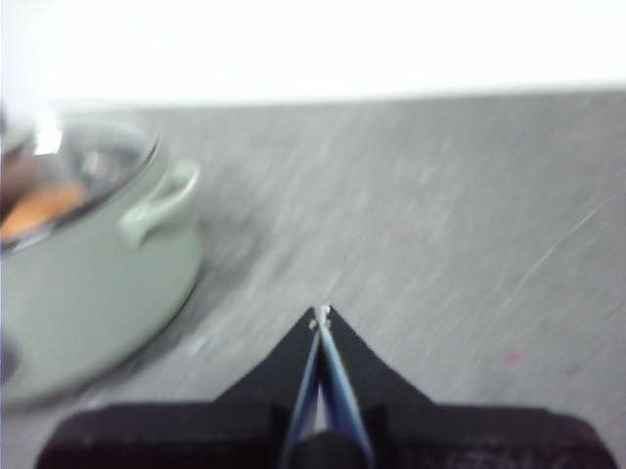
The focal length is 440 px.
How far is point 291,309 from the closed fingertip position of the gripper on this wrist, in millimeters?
248

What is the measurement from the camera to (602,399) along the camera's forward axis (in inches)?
10.79

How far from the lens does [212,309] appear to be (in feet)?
1.286

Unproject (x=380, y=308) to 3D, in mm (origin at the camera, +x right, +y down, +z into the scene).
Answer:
(49, 62, 363)

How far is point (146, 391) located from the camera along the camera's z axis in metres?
0.330

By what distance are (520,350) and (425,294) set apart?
0.083 metres

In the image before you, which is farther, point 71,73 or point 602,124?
point 71,73

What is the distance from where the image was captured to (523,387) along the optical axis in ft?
0.946

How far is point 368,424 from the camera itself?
7.0cm

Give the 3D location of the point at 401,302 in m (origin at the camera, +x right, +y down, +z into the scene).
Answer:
(0.067, 0.058, 0.365)

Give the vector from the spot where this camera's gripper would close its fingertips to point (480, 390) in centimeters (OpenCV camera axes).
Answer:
(10.5, 7.8, 15.7)

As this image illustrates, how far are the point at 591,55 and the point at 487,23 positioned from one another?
156mm

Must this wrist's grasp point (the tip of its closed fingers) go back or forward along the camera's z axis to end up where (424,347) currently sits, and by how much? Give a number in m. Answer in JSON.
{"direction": "forward", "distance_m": 0.191}

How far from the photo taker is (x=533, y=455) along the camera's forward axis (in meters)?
0.054

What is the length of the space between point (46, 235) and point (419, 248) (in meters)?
0.300

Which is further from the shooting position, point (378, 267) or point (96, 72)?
point (96, 72)

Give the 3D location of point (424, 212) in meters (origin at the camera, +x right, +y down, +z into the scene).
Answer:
(0.110, -0.022, 0.465)

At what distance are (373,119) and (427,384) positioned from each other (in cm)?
47.5

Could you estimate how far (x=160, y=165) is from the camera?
1.118 ft

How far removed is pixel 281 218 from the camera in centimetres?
49.5

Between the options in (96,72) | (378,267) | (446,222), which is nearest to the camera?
(378,267)

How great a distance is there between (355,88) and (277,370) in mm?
757

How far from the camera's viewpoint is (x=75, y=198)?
0.385 metres

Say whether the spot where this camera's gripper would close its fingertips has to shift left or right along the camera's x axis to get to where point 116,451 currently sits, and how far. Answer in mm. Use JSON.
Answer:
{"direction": "left", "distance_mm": 24}

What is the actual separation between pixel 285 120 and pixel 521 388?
562 millimetres

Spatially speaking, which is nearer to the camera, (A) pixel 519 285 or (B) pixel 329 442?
(B) pixel 329 442

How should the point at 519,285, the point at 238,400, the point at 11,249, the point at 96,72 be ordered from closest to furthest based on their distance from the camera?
the point at 238,400
the point at 11,249
the point at 519,285
the point at 96,72
